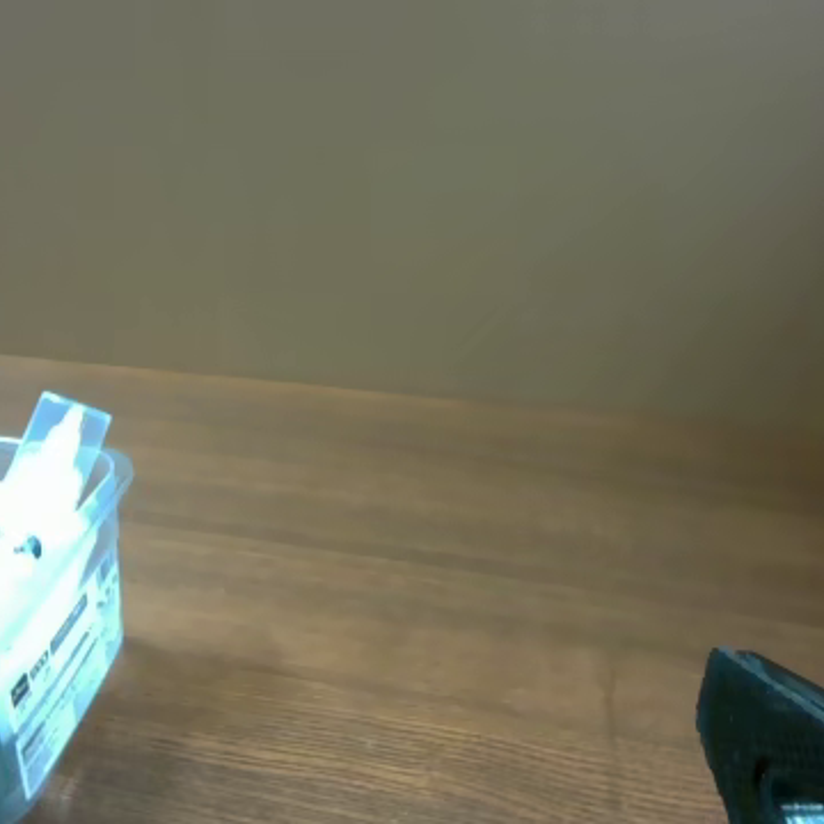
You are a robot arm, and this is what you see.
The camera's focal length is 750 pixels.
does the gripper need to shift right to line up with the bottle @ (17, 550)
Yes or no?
no

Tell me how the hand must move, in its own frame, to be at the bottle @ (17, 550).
left by 5.4 inches / down by 4.0 inches / forward by 6.7 inches

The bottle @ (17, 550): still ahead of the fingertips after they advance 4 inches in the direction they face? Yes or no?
yes

